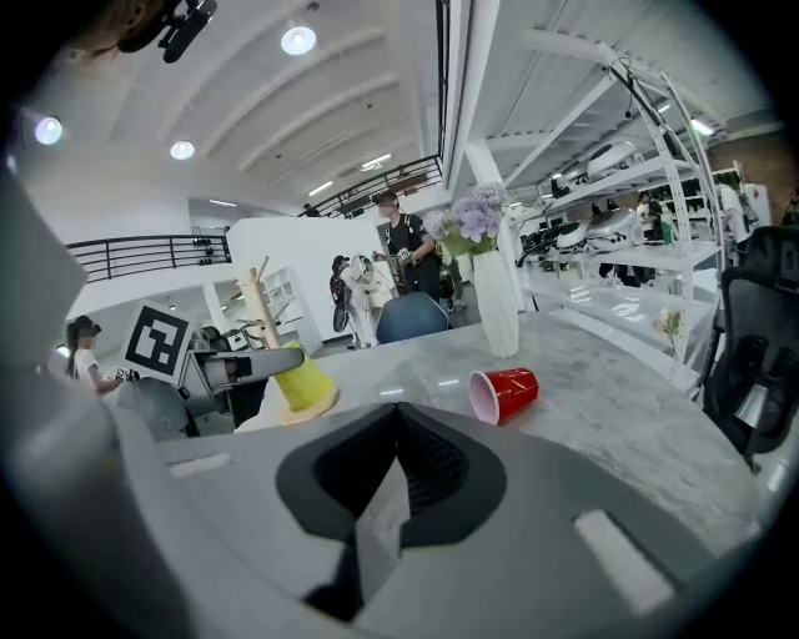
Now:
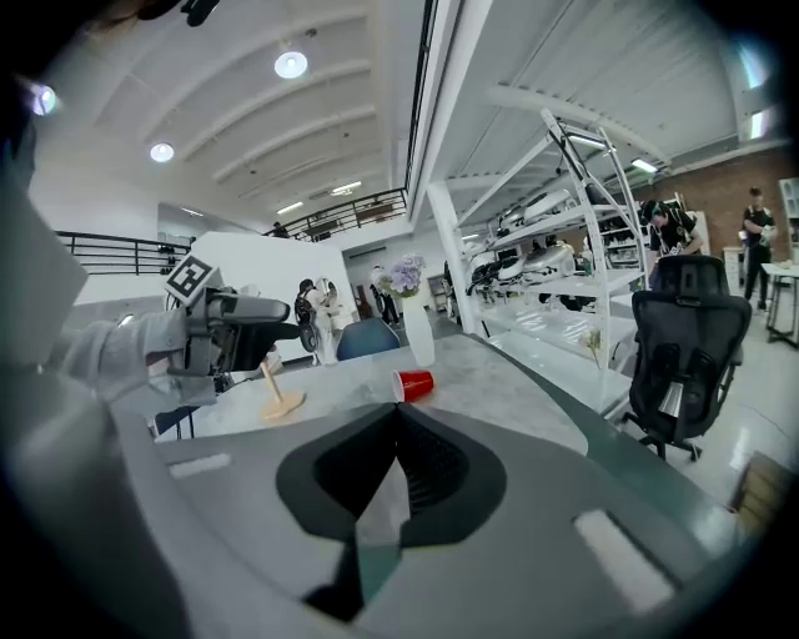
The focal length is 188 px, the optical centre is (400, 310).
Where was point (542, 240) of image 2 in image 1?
[603, 203]
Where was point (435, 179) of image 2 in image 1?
[473, 138]
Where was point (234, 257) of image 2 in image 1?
[268, 242]
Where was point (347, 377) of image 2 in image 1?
[388, 364]
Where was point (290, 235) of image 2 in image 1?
[322, 215]
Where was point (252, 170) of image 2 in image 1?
[278, 154]
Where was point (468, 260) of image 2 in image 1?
[518, 227]
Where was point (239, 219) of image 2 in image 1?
[270, 204]
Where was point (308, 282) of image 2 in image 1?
[341, 259]
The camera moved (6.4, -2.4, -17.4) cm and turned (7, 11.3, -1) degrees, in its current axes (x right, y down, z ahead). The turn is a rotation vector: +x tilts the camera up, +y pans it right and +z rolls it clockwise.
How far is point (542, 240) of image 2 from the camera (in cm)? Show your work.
In image 1: (603, 203)
Lens distortion: too large to triangulate
Estimated depth ≈ 165.5 cm
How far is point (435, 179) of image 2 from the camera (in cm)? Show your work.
In image 1: (473, 138)
Lens distortion: too large to triangulate
Estimated depth ≈ 241.2 cm
